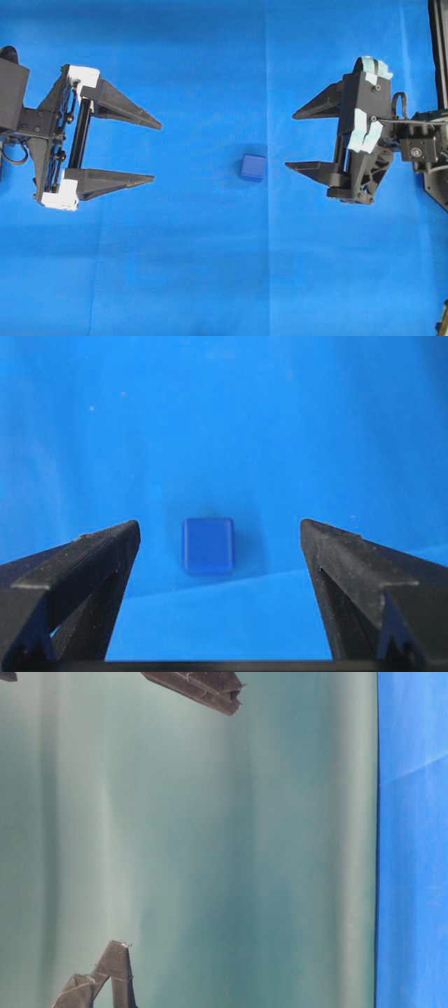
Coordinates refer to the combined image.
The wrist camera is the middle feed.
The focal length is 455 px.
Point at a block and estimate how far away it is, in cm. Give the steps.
Position in the image: (208, 545)
Edge pixels: (182, 547), (233, 547)
Apparent span = 233 − 182 = 51 px
Physical span ≈ 4.1 cm
Depth = focal length × physical span ÷ apparent span = 455 × 4.1 ÷ 51 = 36.6 cm
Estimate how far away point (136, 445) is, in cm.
42.1
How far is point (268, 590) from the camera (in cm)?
39.8
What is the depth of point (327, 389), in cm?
44.6
